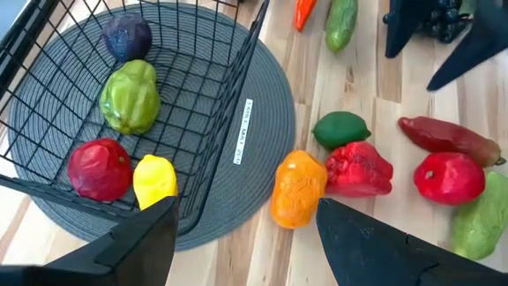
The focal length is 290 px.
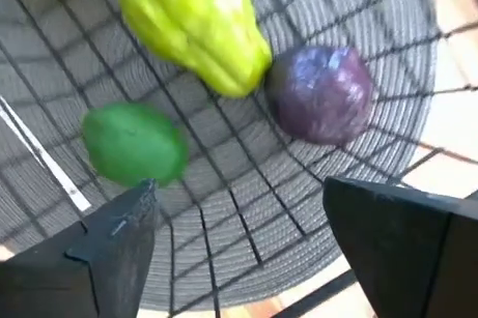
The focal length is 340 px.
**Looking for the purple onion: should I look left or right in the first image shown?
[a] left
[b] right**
a

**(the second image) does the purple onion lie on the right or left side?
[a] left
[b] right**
b

